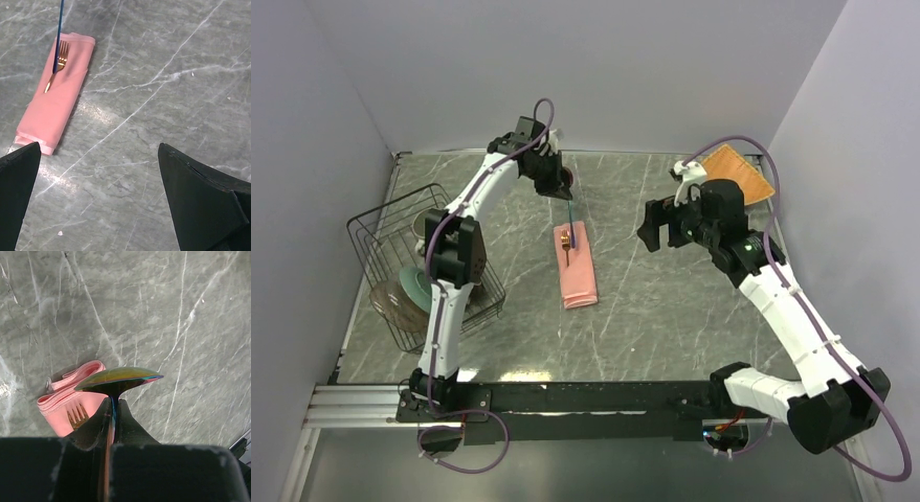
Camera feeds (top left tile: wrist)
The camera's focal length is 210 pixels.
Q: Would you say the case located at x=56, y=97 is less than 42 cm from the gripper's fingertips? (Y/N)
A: Y
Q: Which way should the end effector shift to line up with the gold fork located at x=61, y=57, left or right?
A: Left
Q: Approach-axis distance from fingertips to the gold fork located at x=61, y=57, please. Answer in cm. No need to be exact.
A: 29 cm
